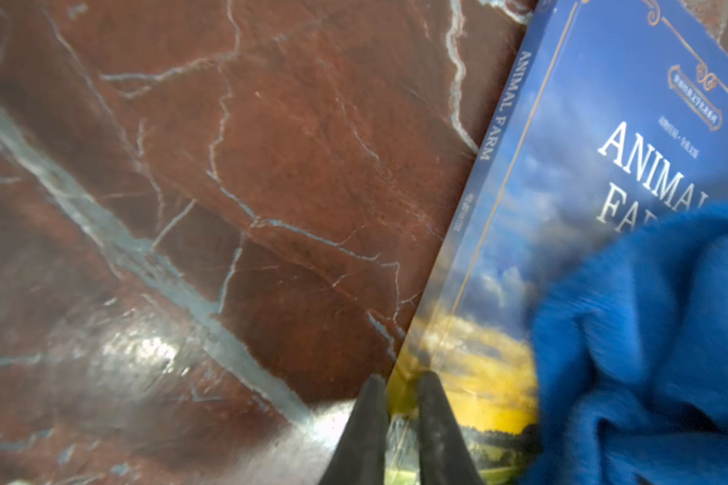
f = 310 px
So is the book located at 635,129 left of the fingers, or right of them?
Right
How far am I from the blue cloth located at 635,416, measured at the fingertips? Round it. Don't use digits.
Seven centimetres
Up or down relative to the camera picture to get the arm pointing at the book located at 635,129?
Up
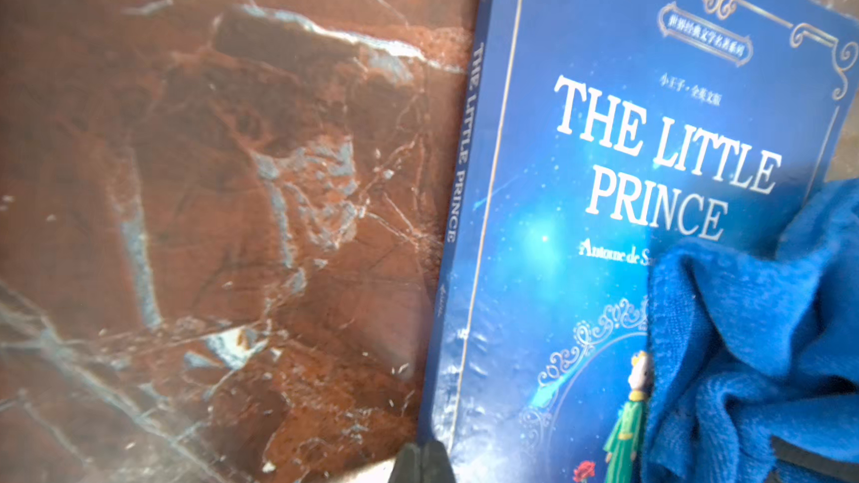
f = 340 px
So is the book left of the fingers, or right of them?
Right
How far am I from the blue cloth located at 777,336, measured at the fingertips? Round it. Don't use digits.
Twelve centimetres
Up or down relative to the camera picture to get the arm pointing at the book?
Up
